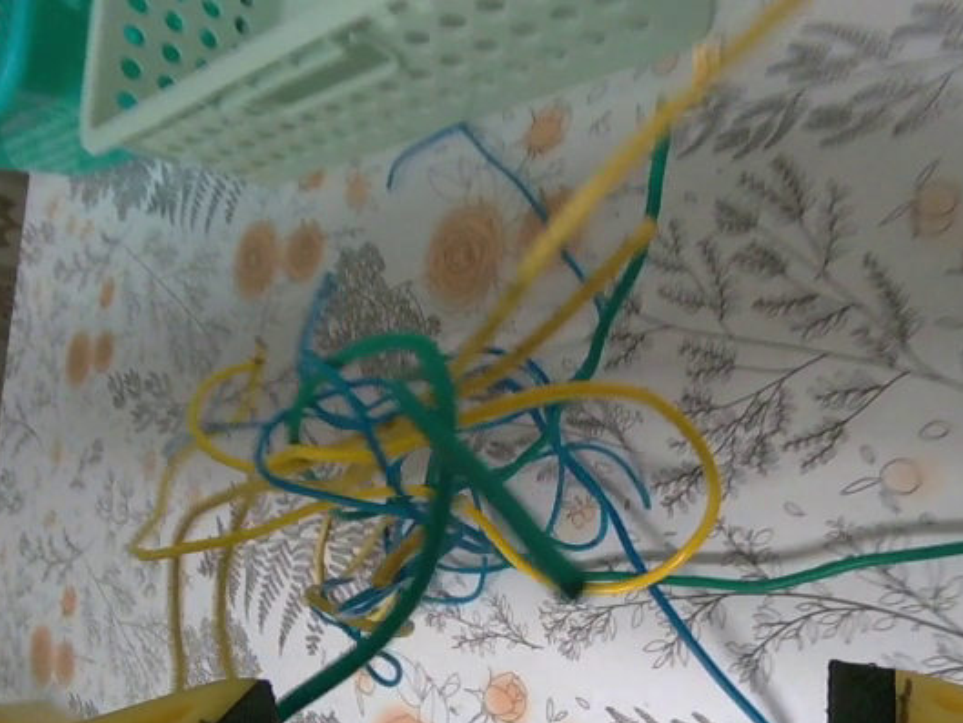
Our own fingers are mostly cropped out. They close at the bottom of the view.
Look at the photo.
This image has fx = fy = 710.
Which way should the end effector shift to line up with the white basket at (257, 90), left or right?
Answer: From what I can see, left.
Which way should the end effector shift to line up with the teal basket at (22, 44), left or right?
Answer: From what I can see, left.
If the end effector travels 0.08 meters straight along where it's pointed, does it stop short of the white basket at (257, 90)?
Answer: yep
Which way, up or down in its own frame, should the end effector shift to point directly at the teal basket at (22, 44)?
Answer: In the gripper's own frame, the vertical direction toward the teal basket at (22, 44) is up.
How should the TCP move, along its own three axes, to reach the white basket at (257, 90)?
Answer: The gripper should go 9.6 centimeters to the left, 7.7 centimeters up and 18.9 centimeters forward.
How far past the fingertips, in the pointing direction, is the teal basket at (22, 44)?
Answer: Roughly 25.6 centimeters ahead of the tips.
